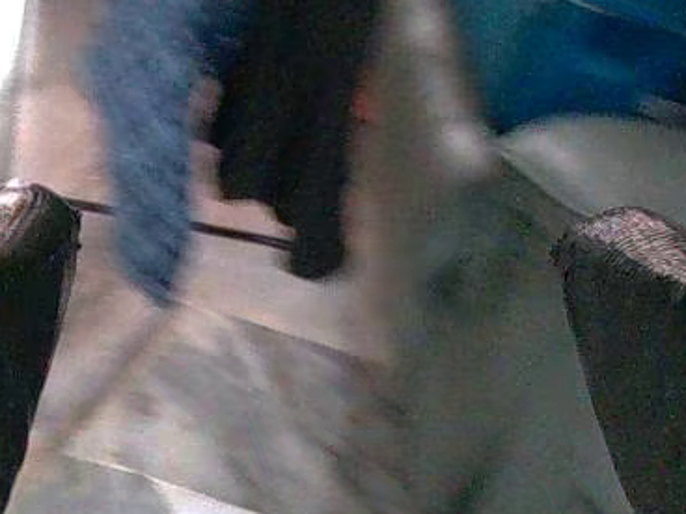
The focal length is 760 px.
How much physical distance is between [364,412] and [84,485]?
15.08 inches

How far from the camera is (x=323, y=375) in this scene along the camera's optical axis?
109.4 cm

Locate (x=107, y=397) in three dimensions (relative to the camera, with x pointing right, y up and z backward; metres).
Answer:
(-0.308, -0.185, -0.970)

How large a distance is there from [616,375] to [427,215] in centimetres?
80.7

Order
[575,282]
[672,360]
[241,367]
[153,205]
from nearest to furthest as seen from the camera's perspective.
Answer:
[672,360]
[575,282]
[153,205]
[241,367]

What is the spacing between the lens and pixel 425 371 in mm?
967

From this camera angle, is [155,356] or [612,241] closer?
[612,241]

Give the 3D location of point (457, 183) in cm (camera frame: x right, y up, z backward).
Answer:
(12.1, 7.9, -82.6)

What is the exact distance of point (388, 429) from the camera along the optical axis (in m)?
1.051

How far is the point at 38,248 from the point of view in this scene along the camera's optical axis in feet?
0.268

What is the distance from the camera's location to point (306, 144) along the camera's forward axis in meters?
0.544

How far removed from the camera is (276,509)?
0.924m

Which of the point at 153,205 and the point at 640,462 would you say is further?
the point at 153,205

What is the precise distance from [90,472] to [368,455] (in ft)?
1.160

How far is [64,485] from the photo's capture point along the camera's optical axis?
871mm

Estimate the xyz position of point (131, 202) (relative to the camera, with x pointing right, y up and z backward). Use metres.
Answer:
(-0.161, 0.041, -0.561)

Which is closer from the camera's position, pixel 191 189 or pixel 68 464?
pixel 191 189

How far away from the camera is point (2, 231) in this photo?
0.259 feet

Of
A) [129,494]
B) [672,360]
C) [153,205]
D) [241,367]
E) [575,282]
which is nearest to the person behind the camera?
[672,360]

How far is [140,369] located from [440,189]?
474 millimetres

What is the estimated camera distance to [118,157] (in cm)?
54.5

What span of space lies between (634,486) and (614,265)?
0.083 ft

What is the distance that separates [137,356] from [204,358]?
9.4 centimetres
